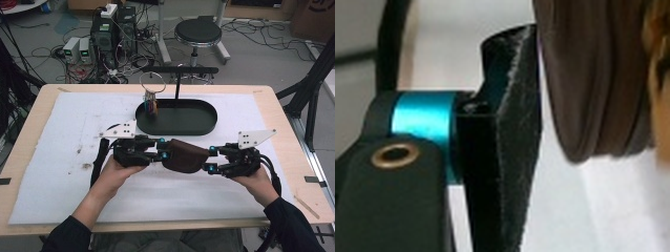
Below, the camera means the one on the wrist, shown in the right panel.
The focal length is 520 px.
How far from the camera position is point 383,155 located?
81 millimetres

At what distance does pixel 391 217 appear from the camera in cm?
6.7

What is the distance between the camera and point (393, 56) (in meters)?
0.397

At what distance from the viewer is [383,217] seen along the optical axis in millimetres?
67

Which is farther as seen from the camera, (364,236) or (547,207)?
(547,207)

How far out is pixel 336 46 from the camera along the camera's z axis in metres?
1.642

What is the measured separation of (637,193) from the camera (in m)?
0.242

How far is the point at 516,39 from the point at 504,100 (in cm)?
2.7

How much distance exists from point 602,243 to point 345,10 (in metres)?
1.729

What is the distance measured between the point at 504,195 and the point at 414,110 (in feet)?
0.068

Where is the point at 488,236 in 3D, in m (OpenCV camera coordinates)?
(-0.002, 0.019, 0.092)

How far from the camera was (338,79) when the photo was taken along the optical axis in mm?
1558

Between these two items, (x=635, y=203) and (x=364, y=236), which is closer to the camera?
(x=364, y=236)

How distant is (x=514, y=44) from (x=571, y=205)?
0.156 m

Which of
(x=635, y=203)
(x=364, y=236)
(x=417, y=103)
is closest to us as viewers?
(x=364, y=236)

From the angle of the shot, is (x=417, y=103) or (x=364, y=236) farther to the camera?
(x=417, y=103)

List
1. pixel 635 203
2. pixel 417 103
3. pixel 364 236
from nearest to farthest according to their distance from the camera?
pixel 364 236 → pixel 417 103 → pixel 635 203

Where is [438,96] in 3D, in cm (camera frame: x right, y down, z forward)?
(-1.1, -0.5, 9.3)

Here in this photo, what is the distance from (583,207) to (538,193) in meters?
0.025

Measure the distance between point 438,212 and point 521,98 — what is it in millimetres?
36

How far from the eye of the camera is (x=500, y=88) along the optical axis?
0.090 metres

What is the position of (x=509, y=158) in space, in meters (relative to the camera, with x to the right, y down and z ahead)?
(0.002, 0.005, 0.090)

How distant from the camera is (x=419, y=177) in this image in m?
0.074
